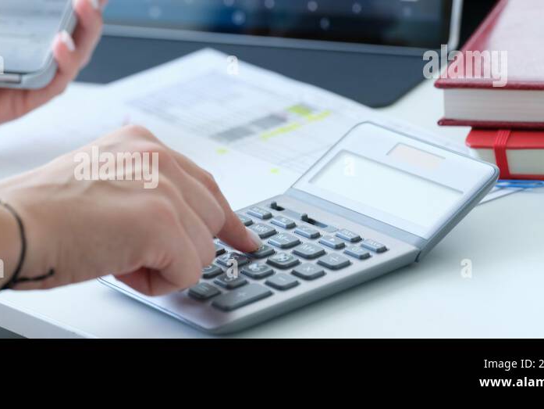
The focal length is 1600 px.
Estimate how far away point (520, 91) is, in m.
0.888
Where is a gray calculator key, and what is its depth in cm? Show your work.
Location: (241, 297)
Endpoints: (213, 305), (271, 290)
Size in pixels = sqrt((271 - 213)^2 + (305 - 290)^2) = 60 px
Actual size ≈ 2.9 cm
Distance from the camera = focal length * actual size / size in pixels = 1600 * 2.9 / 60 = 77.3 cm
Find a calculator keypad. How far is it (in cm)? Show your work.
Location: (279, 259)
Endpoints: (186, 291), (383, 244)
Size in pixels = sqrt((383 - 186)^2 + (291 - 244)^2) = 203 px
Actual size ≈ 10.1 cm
Distance from the camera = focal length * actual size / size in pixels = 1600 * 10.1 / 203 = 79.6 cm
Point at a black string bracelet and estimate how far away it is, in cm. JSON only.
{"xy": [20, 234], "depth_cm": 73.3}
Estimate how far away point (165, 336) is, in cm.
76.5
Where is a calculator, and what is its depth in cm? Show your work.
Location: (335, 229)
Endpoints: (170, 314), (474, 159)
Size in pixels = sqrt((474 - 170)^2 + (314 - 159)^2) = 341 px
Actual size ≈ 17.6 cm
Distance from the camera = focal length * actual size / size in pixels = 1600 * 17.6 / 341 = 82.6 cm
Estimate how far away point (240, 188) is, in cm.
92.6
